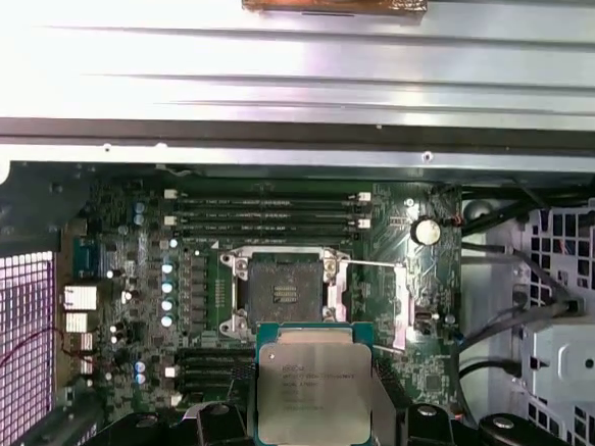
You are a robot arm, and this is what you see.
> Is the camera closer to the point at x=183, y=39 than to the point at x=10, y=225?
Yes
> Can you tell how far the cpu at pixel x=312, y=390 is from the camera in inches? Digits only.
6.0
> need distance the cpu at pixel x=312, y=390 to the point at x=537, y=304
In inches, please. Digits only.
10.1
> Is the point at x=292, y=130 or the point at x=558, y=343 the nearer one?
point at x=292, y=130
> Of the point at x=269, y=342 and the point at x=537, y=304, which one is farther from the camera?
point at x=537, y=304
> Camera distance of the point at x=588, y=233 in inches? Digits only.
11.0
> Distance from the point at x=292, y=130 to the point at x=10, y=225 in inches? Digits only.
6.0
